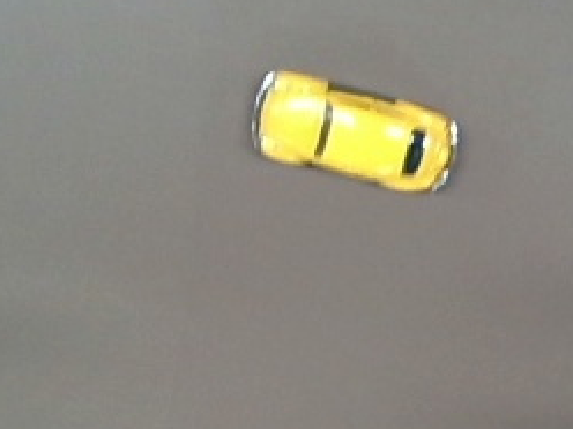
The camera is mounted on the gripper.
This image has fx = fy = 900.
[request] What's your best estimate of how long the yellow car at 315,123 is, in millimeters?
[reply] approximately 113 mm
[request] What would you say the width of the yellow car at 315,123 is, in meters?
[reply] approximately 0.045 m
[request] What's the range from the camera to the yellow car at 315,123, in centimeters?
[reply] approximately 47.7 cm
